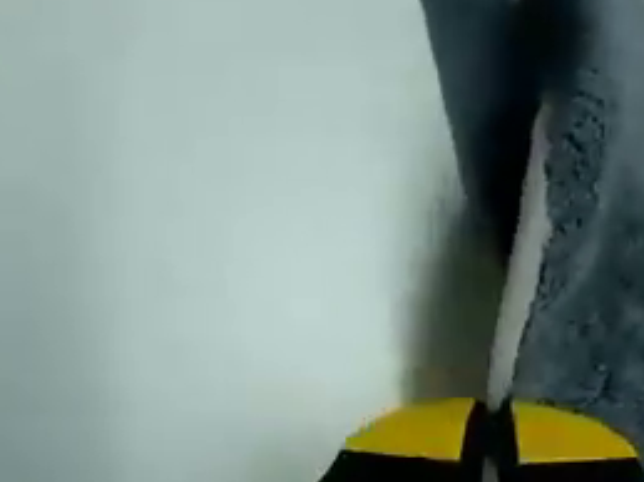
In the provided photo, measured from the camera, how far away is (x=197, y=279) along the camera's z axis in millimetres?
137

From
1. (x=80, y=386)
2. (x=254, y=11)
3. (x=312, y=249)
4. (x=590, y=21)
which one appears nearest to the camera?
(x=80, y=386)

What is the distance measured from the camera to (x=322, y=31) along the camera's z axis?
17.9cm

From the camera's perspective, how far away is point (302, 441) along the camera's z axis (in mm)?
128

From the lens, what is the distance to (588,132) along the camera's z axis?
0.191 metres

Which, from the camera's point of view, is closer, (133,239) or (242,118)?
(133,239)

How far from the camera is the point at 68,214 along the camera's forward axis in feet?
0.437

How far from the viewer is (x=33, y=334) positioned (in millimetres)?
121

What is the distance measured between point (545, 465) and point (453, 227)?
9.4 centimetres

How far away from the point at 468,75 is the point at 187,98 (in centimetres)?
10.5

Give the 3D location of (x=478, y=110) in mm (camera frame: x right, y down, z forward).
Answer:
(57, -48, 183)

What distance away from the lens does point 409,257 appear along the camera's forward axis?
0.155m

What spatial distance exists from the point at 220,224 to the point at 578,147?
0.455 feet

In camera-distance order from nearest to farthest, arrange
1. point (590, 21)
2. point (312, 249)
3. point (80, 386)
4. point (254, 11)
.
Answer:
point (80, 386) < point (312, 249) < point (254, 11) < point (590, 21)

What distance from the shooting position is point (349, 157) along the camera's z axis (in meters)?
0.163

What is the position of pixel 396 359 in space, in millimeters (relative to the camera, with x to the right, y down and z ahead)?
(19, 33, 142)

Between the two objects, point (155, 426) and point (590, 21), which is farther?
point (590, 21)

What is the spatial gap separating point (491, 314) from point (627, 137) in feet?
0.373

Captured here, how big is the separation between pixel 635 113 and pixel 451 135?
10.6cm

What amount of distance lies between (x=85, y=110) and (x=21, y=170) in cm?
2.7

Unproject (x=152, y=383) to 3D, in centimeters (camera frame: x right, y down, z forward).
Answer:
(-4.4, 3.6, 12.4)

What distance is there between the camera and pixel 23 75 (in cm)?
14.2

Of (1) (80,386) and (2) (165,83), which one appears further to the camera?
(2) (165,83)
